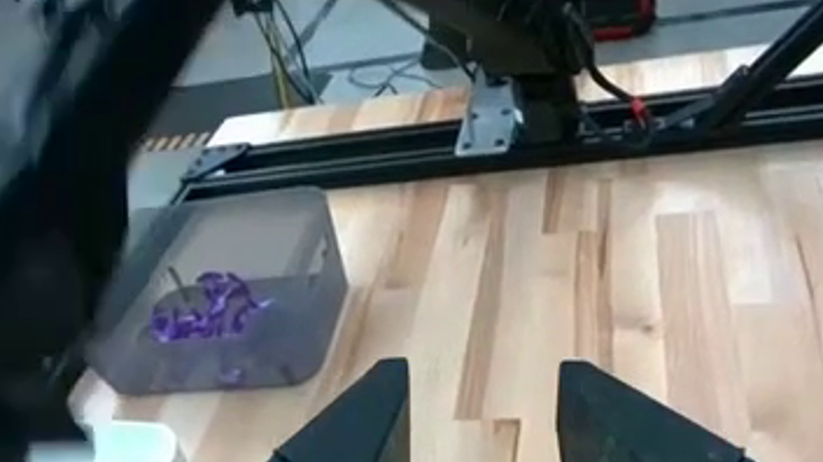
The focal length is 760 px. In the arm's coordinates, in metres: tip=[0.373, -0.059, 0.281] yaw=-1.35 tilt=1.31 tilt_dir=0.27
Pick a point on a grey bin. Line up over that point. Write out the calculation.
Grey bin: at (294, 278)
Where the gripper would land: below the image
Error right in the image ≈ -0.135 m
Error up in the image ≈ 0.325 m
Image right, in the arm's axes = (cos(yaw), sin(yaw)) = (cos(-1.35), sin(-1.35)) = (0.219, -0.976)
Image up, in the arm's axes = (-sin(yaw), cos(yaw)) = (0.976, 0.219)
Move = error right × image right + error up × image up = -0.135 × (0.219, -0.976) + 0.325 × (0.976, 0.219) = (0.288, 0.203) m
New position = tip + move = (0.373, -0.059) + (0.288, 0.203) = (0.661, 0.144) m
Distance to move = √(0.288² + 0.203²) = 0.352 m
Lined up already (within 0.02 m)? 0.352 ≥ 0.02, so no
